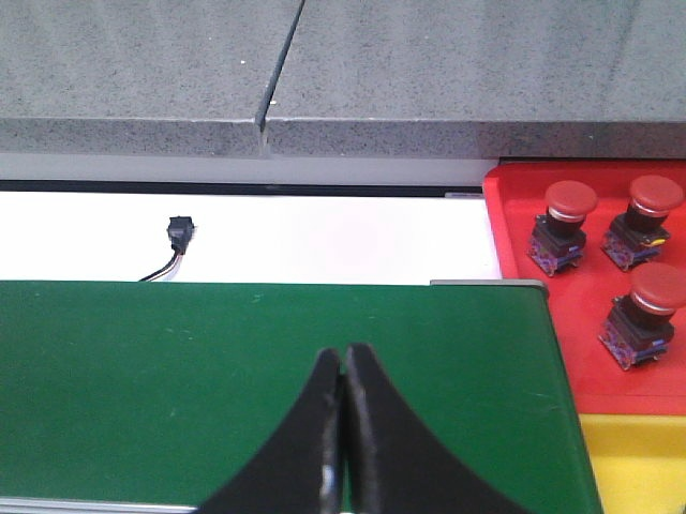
Is the red cap located at column 658, row 284 further left than the gripper is?
Options: Yes | No

No

How big is the sideways gap from the hand to the connector located at column 182, row 227, and which way?
Options: 15 centimeters to the right | 15 centimeters to the left

15 centimeters to the left

Are my finger tips less than 50 centimeters off from the red tray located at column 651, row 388?
Options: No | Yes

Yes

Must the jaws be moved left so they line up with the red button located at column 570, row 197?
Options: No | Yes

No

Tell me the distance from the viewpoint to the red button located at column 570, row 197.
Options: 27 centimeters | 40 centimeters

40 centimeters

Estimate depth: the connector located at column 182, row 227.
Options: 49 centimeters | 131 centimeters | 80 centimeters

49 centimeters

